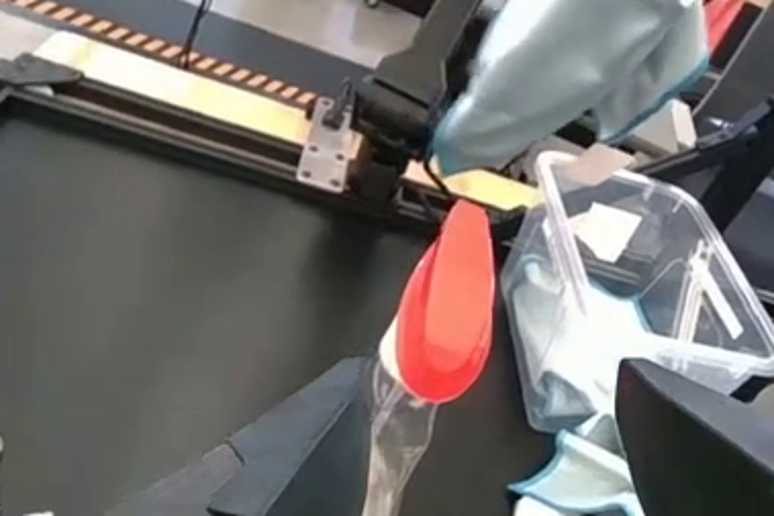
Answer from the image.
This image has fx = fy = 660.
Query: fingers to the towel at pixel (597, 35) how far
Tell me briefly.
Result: The gap is 33.9 centimetres.
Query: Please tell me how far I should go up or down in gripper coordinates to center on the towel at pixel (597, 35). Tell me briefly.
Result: Move 6.2 centimetres up.
